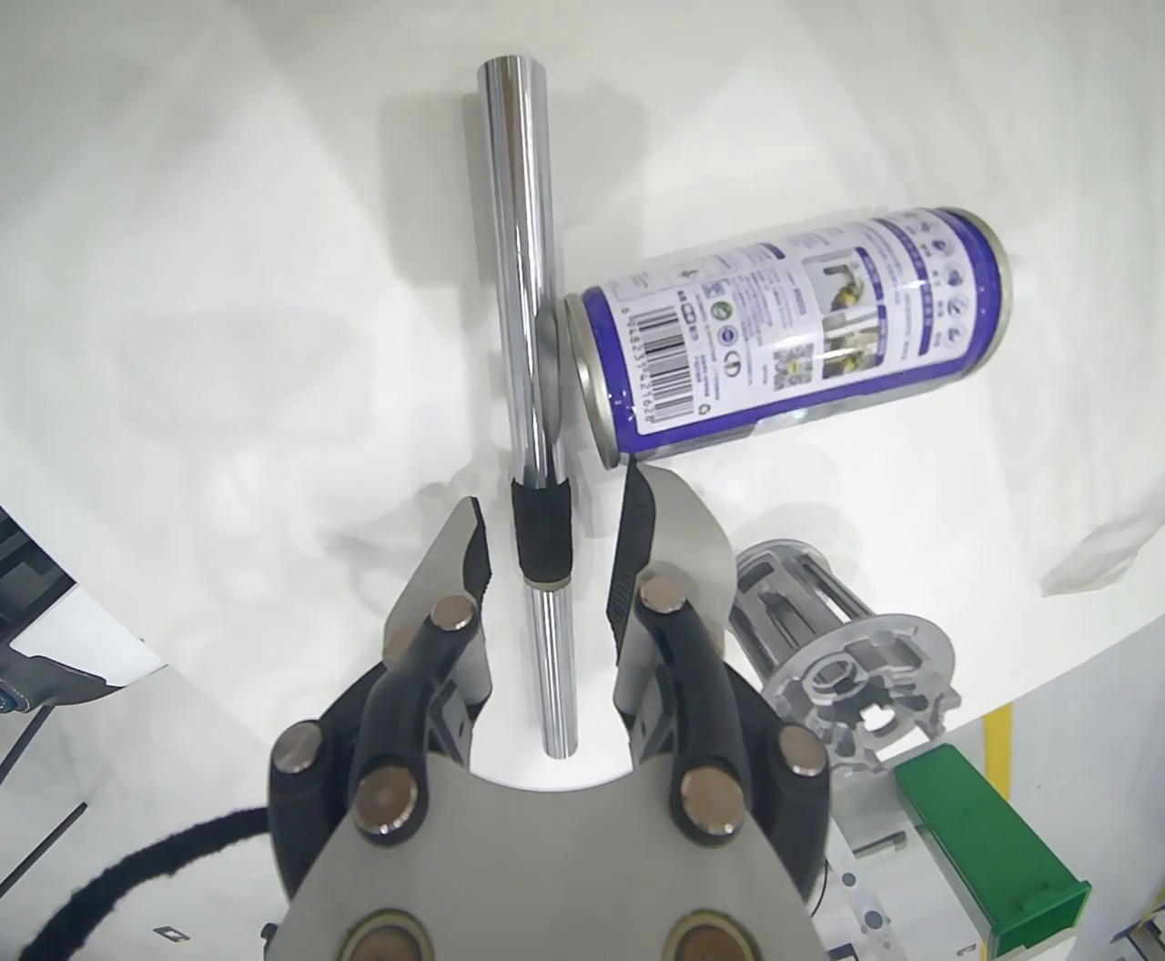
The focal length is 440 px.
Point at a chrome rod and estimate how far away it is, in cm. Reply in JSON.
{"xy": [518, 273], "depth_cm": 11.0}
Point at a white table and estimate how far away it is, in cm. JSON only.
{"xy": [227, 273], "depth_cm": 12.0}
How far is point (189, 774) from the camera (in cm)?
103.7
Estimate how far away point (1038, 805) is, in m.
1.364
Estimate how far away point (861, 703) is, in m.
0.126
